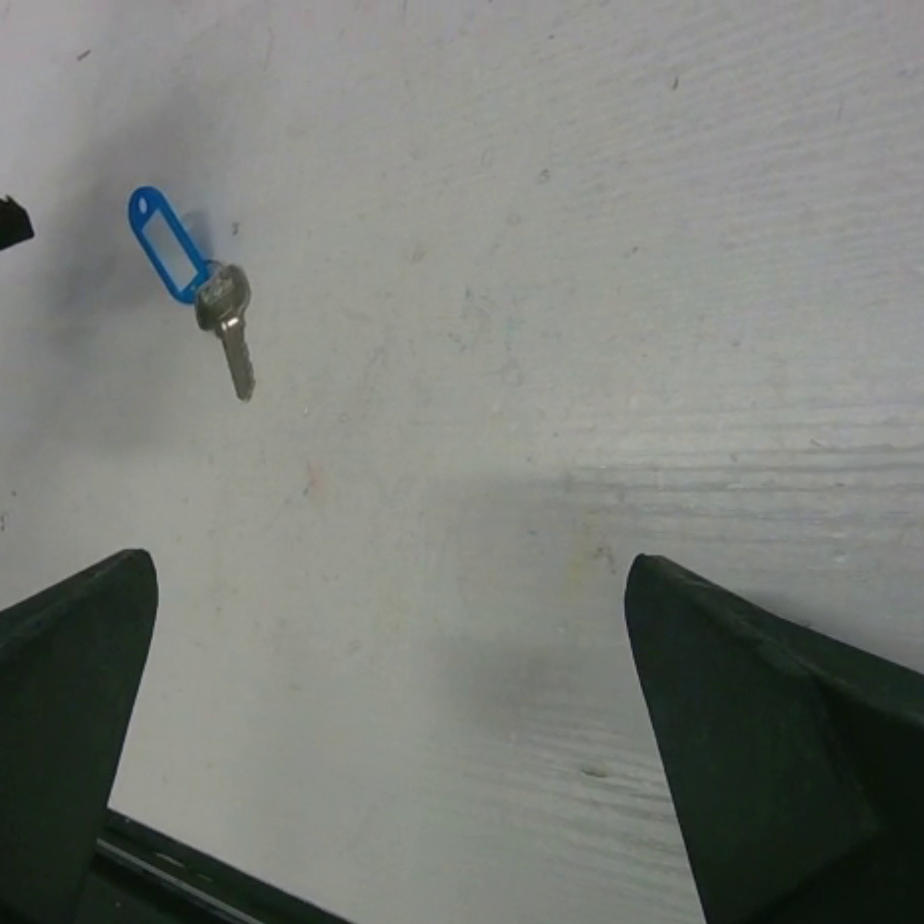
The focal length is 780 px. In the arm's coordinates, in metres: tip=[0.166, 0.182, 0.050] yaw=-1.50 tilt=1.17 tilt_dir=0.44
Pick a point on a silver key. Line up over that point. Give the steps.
Silver key: pixel (223, 298)
Going straight down, the gripper lands at: (540, 578)
Gap right in the image ≈ -0.126 m
Gap up in the image ≈ 0.103 m
Image right, in the arm's axes = (cos(yaw), sin(yaw)) = (cos(-1.50), sin(-1.50)) = (0.071, -0.997)
Image up, in the arm's axes = (-sin(yaw), cos(yaw)) = (0.997, 0.071)
Move = gap right × image right + gap up × image up = -0.126 × (0.071, -0.997) + 0.103 × (0.997, 0.071) = (0.094, 0.133) m
New position = tip + move = (0.166, 0.182) + (0.094, 0.133) = (0.260, 0.315) m
Length of the move = √(0.094² + 0.133²) = 0.163 m
Lined up to begin with (within 0.02 m)? 0.163 ≥ 0.02, so no
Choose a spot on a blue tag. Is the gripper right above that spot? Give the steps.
Blue tag: pixel (179, 262)
Going straight down, the gripper lands at: (540, 578)
Gap right in the image ≈ -0.157 m
Gap up in the image ≈ 0.125 m
Image right, in the arm's axes = (cos(yaw), sin(yaw)) = (cos(-1.50), sin(-1.50)) = (0.071, -0.997)
Image up, in the arm's axes = (-sin(yaw), cos(yaw)) = (0.997, 0.071)
Move = gap right × image right + gap up × image up = -0.157 × (0.071, -0.997) + 0.125 × (0.997, 0.071) = (0.113, 0.165) m
New position = tip + move = (0.166, 0.182) + (0.113, 0.165) = (0.279, 0.347) m
Length of the move = √(0.113² + 0.165²) = 0.200 m
Lined up (within 0.02 m)? 0.200 ≥ 0.02, so no
